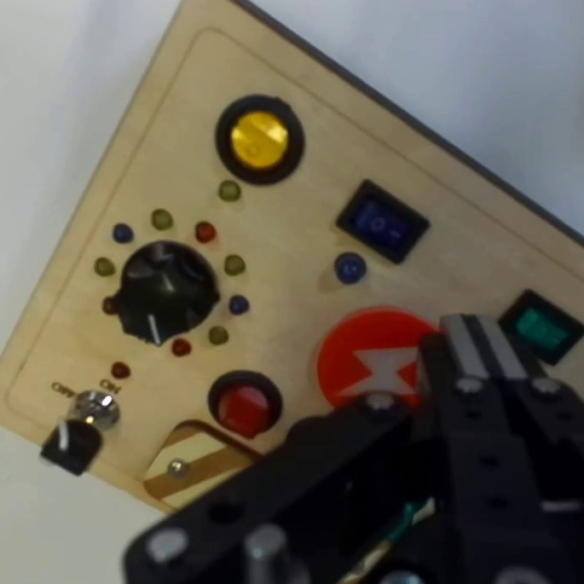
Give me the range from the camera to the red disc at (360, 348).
18 cm.
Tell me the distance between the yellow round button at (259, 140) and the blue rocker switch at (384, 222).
4 cm.
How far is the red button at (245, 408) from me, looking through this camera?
18 cm.
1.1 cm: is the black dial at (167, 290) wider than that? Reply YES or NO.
YES.
